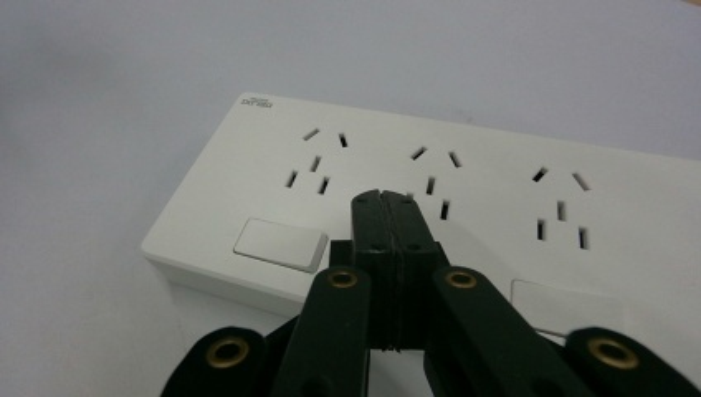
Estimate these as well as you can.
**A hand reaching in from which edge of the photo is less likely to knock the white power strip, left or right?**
left

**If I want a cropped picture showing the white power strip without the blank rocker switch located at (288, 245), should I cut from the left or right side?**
left

